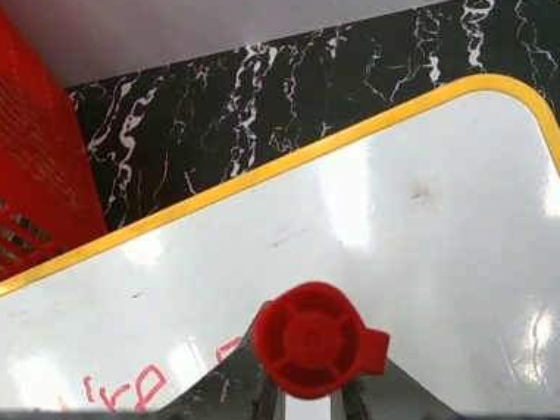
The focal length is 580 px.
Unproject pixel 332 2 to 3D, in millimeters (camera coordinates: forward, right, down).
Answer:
(544, 50, -192)

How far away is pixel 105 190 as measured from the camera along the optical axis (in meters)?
0.569

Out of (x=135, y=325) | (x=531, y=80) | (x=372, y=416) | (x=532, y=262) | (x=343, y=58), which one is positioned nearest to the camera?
(x=372, y=416)

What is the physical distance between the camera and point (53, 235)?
44.1 cm

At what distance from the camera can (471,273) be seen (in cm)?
20.2

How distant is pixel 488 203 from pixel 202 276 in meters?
0.113

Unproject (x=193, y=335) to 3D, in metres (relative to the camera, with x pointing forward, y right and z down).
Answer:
(0.230, -0.035, 0.050)

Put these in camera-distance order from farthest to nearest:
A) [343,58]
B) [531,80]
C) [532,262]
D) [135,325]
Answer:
[343,58] → [531,80] → [135,325] → [532,262]

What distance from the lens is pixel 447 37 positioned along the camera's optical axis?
1.619ft

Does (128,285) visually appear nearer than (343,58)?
Yes

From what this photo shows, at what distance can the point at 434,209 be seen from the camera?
0.676ft

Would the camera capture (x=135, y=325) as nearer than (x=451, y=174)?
No

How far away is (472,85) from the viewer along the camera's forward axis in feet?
0.678

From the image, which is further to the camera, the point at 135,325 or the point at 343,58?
the point at 343,58

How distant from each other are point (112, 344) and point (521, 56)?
37.7 centimetres

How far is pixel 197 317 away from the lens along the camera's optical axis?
0.754ft

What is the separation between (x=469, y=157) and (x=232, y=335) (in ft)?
0.368

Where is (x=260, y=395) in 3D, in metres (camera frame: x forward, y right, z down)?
(0.086, -0.003, 0.028)

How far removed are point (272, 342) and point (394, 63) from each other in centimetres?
45.3

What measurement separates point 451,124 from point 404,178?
2.6 cm

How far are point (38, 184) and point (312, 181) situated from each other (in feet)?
0.890

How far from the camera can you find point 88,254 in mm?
246

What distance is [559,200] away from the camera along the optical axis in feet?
0.635
